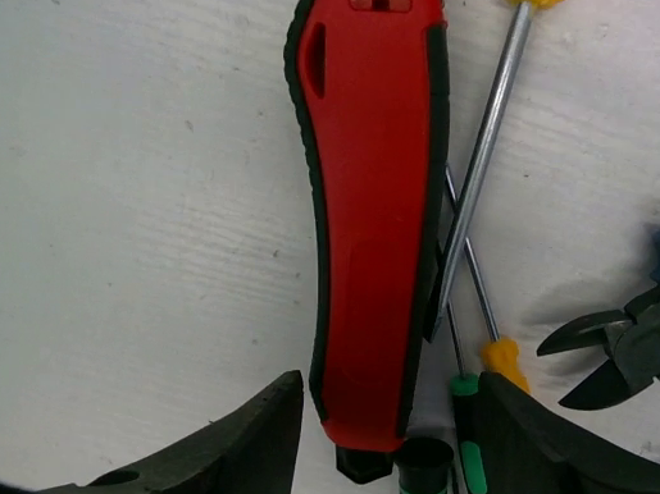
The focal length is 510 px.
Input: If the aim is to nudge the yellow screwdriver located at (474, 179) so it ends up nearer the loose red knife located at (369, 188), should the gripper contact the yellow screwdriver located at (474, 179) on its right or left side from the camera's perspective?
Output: Right
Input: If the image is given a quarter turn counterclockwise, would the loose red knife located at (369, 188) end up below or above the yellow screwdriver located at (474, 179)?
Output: Below
